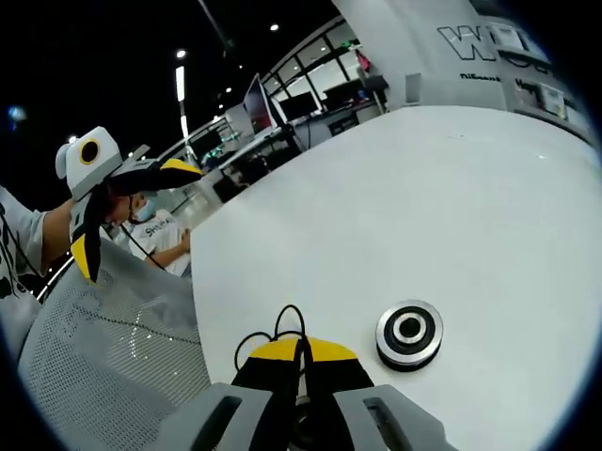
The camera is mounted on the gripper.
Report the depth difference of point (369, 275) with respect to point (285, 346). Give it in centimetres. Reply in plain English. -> Point (369, 275) sits 7 cm further back.
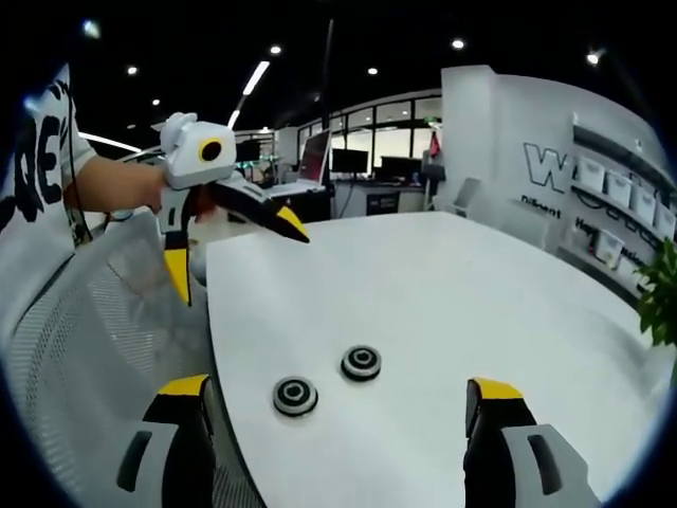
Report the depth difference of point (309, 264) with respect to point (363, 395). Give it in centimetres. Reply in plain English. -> Point (309, 264) sits 27 cm further back.
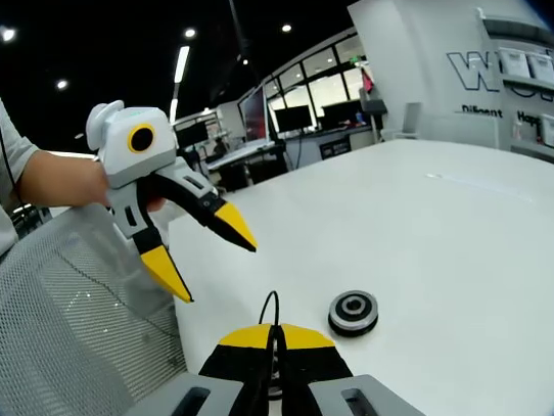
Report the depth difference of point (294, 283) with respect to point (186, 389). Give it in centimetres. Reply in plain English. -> Point (294, 283) sits 19 cm further back.
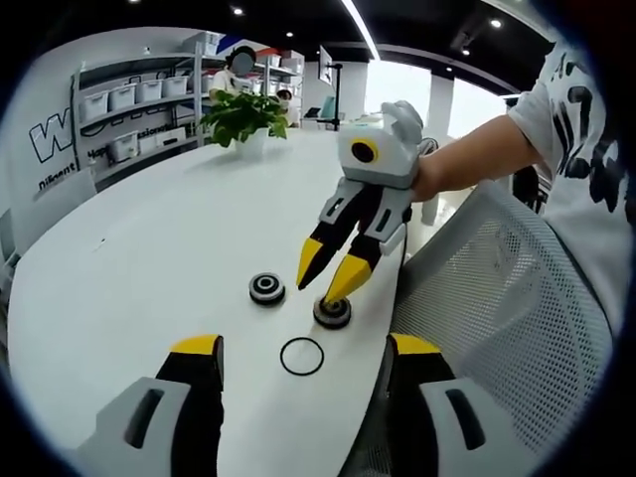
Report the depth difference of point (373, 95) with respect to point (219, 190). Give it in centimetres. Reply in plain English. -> Point (373, 95) sits 368 cm further back.
